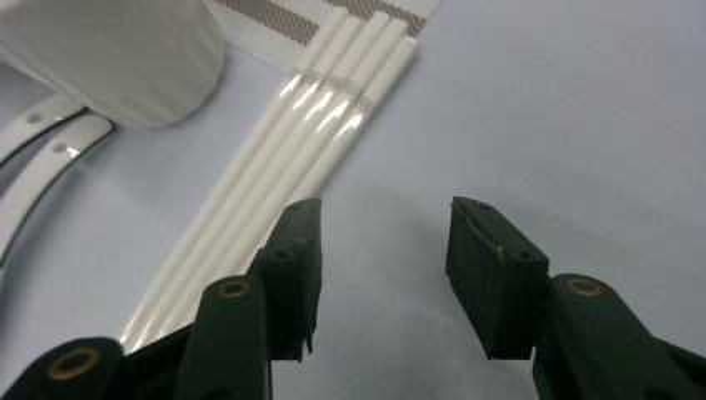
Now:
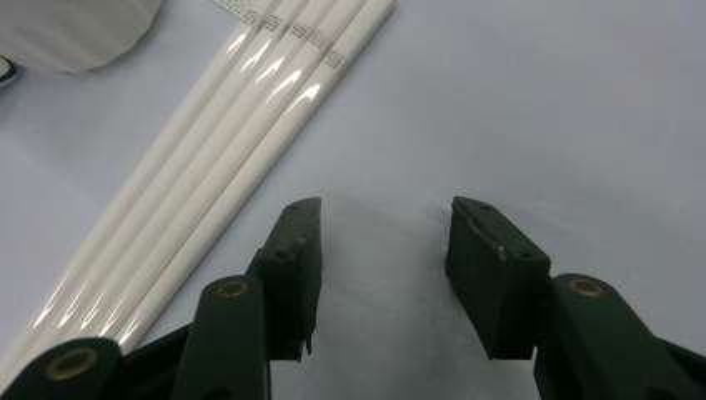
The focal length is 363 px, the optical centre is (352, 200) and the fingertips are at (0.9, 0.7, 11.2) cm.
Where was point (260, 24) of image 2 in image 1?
[303, 79]
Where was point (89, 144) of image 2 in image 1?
[167, 183]
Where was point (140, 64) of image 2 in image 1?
[208, 116]
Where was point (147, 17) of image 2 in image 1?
[212, 79]
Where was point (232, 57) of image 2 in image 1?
[280, 107]
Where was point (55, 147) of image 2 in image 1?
[142, 187]
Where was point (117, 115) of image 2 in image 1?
[189, 160]
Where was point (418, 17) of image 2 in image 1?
[439, 62]
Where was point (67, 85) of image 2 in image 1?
[152, 137]
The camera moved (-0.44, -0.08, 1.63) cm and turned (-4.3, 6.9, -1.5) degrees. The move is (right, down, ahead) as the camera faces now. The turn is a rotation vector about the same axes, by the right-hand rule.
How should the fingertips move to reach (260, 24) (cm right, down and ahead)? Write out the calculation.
Same point in image 1: (303, 79)
Lens distortion: small
Corrected for the turn = (303, 79) rotated by (4.3, -6.9, 1.5) degrees = (259, 43)
Parallax in y = 43 - 24 = 19 px
Pixels from centre = 43 - 200 = -157 px
Depth = (focal length * move down - pixels from centre * move ahead) / parallax = (363 * (-0.08) - (-157) * 1.63) / 19 = (-29.04 - (-255.91)) / 19 = 226.87 / 19 = 11.9 cm
Right of the camera = (x - centre x) * depth / focal length = (260 - 352) * 11.9 / 363 = -3.0 cm
Down from the camera = (y - centre y) * depth / focal length = (24 - 200) * 11.9 / 363 = -5.8 cm
From the fingertips = (right, down, depth) - fingertips = (-3.0, -5.8, 11.9) - (0.9, 0.7, 11.2) = (-3.9, -6.5, 0.7) cm
Is that point where the fingertips would close? no
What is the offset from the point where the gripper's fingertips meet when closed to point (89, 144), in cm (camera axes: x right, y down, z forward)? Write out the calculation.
Same point in image 1: (167, 183)
Lens distortion: small, but the shift is too small to rely on once the turn is undone
Depth by eye ≈ 11.9 cm
Right of the camera = (x - centre x) * depth / focal length = (89 - 352) * 11.9 / 363 = -8.6 cm
Down from the camera = (y - centre y) * depth / focal length = (144 - 200) * 11.9 / 363 = -1.8 cm
From the fingertips = (right, down, depth) - fingertips = (-8.6, -1.8, 11.9) - (0.9, 0.7, 11.2) = (-9.5, -2.5, 0.7) cm
Is that point where the fingertips would close? no
